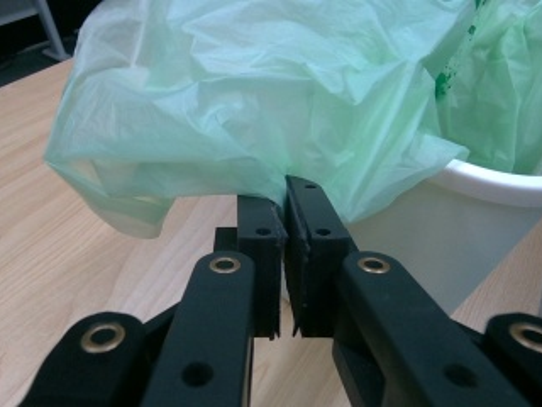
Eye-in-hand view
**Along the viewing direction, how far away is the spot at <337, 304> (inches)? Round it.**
Looks like 3 in.

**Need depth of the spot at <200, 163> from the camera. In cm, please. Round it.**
Somewhere near 10 cm.

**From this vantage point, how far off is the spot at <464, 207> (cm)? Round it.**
11 cm, roughly.

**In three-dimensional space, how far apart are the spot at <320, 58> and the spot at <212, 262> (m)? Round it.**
Roughly 0.08 m in a straight line.

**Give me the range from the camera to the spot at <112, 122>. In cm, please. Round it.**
Estimated at 10 cm.

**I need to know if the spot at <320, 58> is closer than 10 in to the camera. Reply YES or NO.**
YES.

